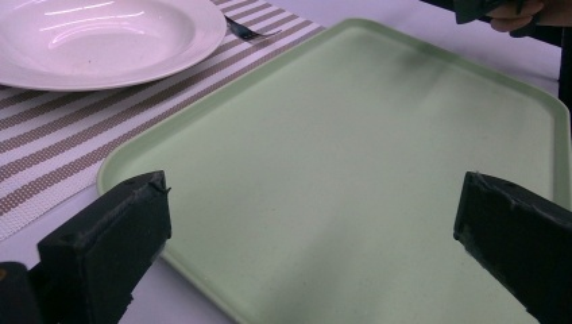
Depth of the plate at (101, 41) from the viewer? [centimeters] About 27.9 centimeters from the camera.
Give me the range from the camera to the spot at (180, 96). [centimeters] 25.2 centimeters or so.
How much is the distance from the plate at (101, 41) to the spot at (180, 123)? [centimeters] Approximately 14.4 centimeters.
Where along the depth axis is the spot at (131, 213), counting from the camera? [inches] About 2.7 inches from the camera.
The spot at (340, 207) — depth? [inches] Around 7.7 inches.
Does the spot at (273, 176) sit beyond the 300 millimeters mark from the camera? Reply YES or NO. NO
